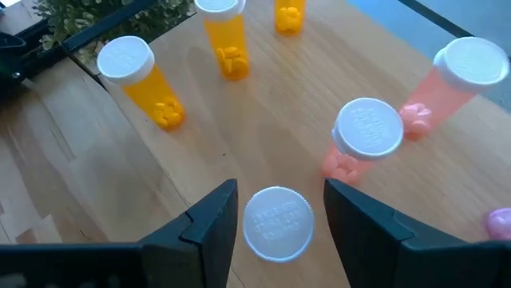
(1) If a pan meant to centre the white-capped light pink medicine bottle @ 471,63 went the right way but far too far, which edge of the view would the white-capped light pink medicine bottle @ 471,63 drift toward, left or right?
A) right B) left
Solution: B) left
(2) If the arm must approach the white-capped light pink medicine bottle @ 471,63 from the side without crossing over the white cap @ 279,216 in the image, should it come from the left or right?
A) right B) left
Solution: A) right
